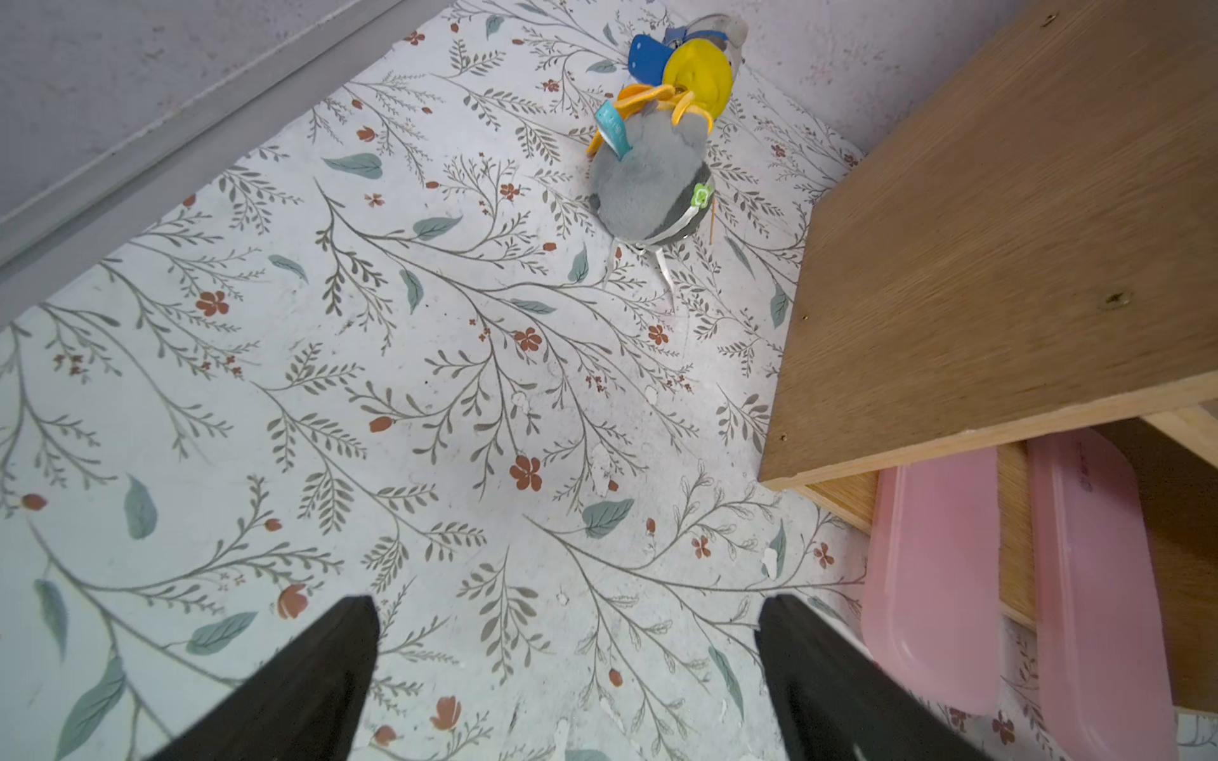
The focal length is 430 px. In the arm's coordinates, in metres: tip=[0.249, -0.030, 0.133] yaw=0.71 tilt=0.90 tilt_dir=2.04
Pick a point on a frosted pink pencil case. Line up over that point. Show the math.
Frosted pink pencil case: at (932, 614)
Going straight down, the gripper lands at: (504, 590)
Error right in the picture ≈ 0.241 m
Error up in the picture ≈ -0.014 m
Picture right, in the arm's axes = (cos(yaw), sin(yaw)) = (cos(0.71), sin(0.71)) = (0.758, 0.652)
Picture up, in the arm's axes = (-sin(yaw), cos(yaw)) = (-0.652, 0.758)
Move = error right × picture right + error up × picture up = 0.241 × (0.758, 0.652) + (-0.014) × (-0.652, 0.758) = (0.192, 0.147) m
Goal = tip + move = (0.249, -0.030) + (0.192, 0.147) = (0.441, 0.117) m
Length of the move = √(0.192² + 0.147²) = 0.242 m
Lined up already (within 0.02 m)? 0.242 ≥ 0.02, so no
